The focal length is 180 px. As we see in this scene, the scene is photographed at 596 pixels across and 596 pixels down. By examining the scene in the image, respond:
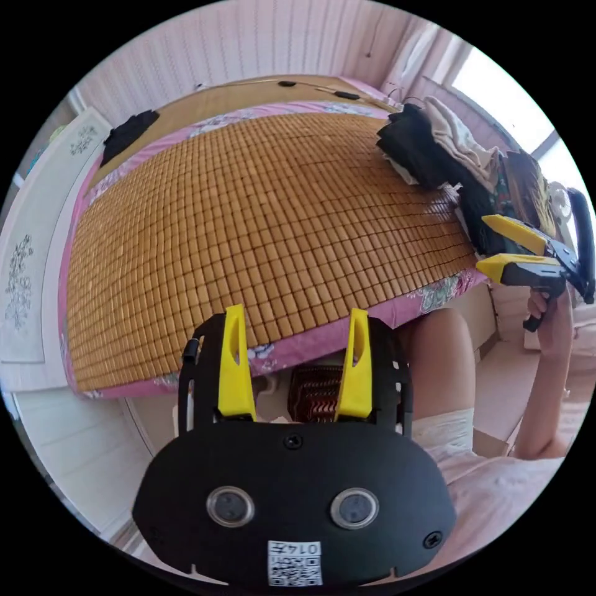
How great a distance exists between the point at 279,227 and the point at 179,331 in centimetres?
39.8

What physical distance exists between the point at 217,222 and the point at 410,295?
2.039 ft

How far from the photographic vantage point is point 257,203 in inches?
18.85

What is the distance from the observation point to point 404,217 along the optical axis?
1.675ft

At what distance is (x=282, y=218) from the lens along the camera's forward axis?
1.554ft

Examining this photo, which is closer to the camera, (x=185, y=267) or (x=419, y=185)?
(x=185, y=267)

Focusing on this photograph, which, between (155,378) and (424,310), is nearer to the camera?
(155,378)

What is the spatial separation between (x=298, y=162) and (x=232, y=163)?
252mm

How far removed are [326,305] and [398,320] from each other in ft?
0.790

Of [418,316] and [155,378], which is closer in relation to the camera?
[155,378]

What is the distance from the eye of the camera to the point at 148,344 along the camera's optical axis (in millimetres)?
392

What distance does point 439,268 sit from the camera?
491mm

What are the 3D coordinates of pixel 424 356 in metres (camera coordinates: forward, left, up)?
(0.427, -0.368, -0.153)

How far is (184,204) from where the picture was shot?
1.524 feet

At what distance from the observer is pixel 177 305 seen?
413 millimetres

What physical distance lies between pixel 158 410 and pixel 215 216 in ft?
4.746

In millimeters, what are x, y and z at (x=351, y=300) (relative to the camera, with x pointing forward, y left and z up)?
(445, -136, 11)

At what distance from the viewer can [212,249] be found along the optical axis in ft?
1.444

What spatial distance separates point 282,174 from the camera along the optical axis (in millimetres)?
510

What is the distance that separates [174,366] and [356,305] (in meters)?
0.517

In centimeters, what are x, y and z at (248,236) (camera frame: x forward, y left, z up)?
(45.7, 14.3, 19.1)
